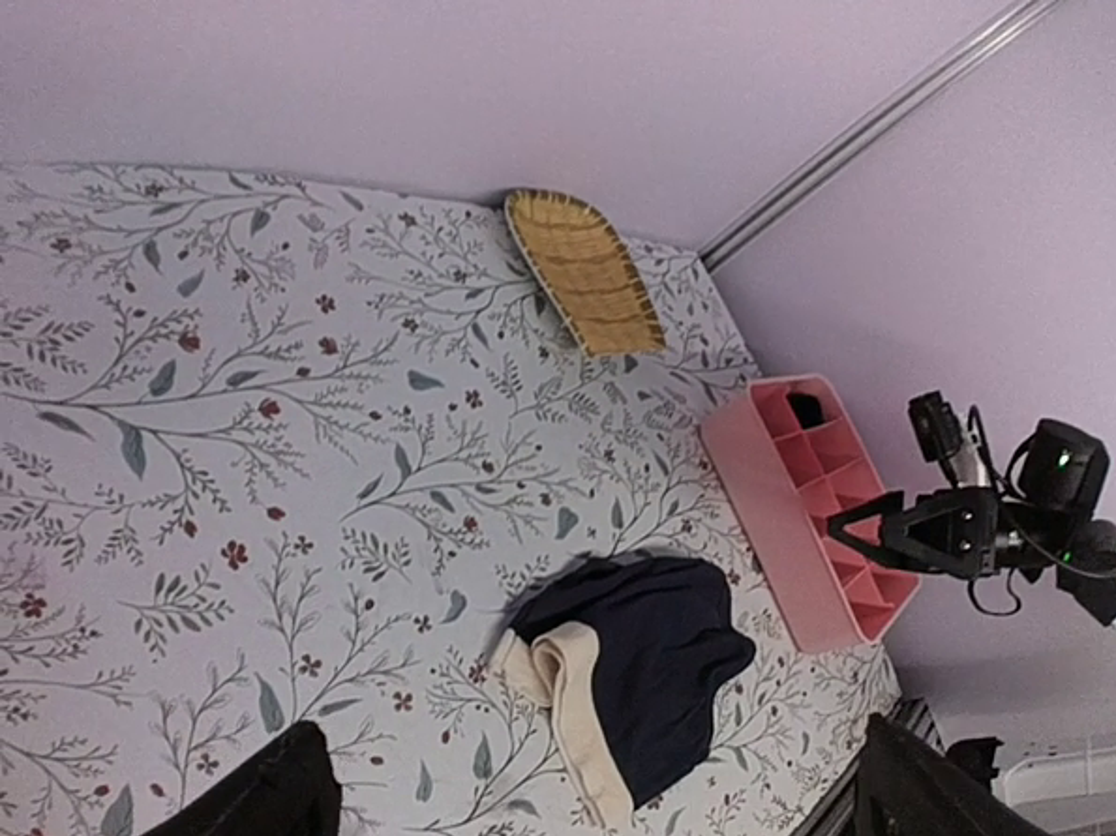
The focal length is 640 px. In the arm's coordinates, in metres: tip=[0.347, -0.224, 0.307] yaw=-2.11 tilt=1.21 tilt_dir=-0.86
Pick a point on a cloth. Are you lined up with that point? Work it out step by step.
Cloth: pixel (627, 651)
Spot straight below the gripper: (249, 791)
Offset right in the picture: about 0.257 m
Offset up in the picture: about 0.142 m
Picture right, in the arm's axes = (cos(yaw), sin(yaw)) = (cos(-2.11), sin(-2.11)) = (-0.513, -0.858)
Picture up, in the arm's axes = (-sin(yaw), cos(yaw)) = (0.858, -0.513)
Move = offset right * picture right + offset up * picture up = 0.257 * (-0.513, -0.858) + 0.142 * (0.858, -0.513) = (-0.010, -0.293) m
New position = tip + move = (0.347, -0.224) + (-0.010, -0.293) = (0.337, -0.517) m
Length of the move = sqrt((-0.010)^2 + (-0.293)^2) = 0.293 m
Lined up (within 0.02 m)? 0.293 >= 0.02, so no
